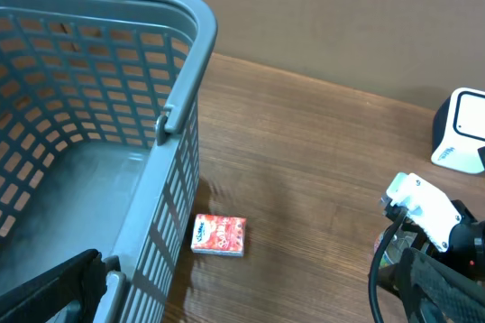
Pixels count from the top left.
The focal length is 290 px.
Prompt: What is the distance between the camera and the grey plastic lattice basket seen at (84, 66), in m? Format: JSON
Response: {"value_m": 0.369}

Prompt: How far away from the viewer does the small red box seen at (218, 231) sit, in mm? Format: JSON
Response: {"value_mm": 413}

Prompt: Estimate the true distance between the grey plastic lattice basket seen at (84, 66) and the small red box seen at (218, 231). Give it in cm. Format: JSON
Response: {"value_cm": 27.9}

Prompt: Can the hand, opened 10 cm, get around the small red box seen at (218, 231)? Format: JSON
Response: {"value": true}

